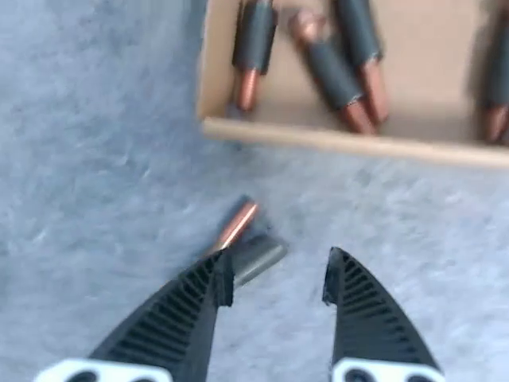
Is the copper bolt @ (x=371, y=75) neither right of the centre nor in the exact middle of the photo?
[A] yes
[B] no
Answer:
B
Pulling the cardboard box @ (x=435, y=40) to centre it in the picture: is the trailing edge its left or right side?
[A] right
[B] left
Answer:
A
